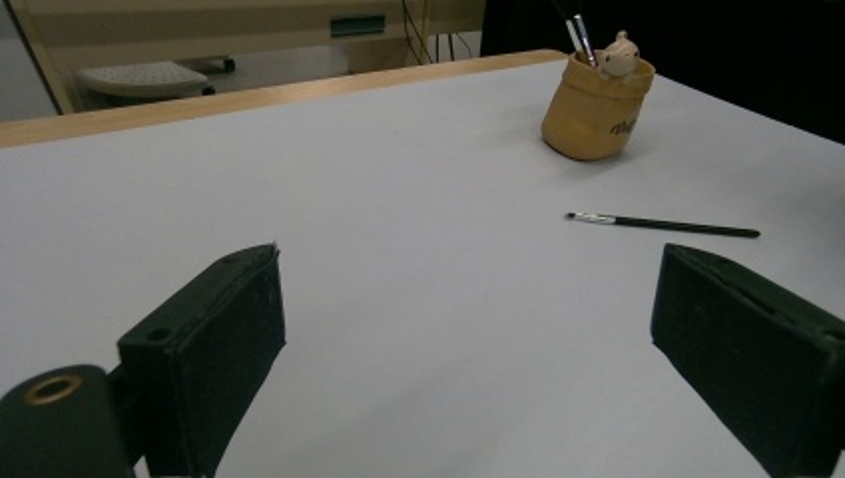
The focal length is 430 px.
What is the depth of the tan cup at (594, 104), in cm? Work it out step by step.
Real size ≈ 7.1 cm
Edge pixels: (559, 89), (634, 121)
Apparent size = √((634 - 559)² + (121 - 89)²) = 82 px
Distance = focal length · real size / apparent size = 430 · 7.1 / 82 = 37.2 cm
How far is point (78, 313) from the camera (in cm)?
21.5
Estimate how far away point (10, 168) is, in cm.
30.0
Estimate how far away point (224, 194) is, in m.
0.30
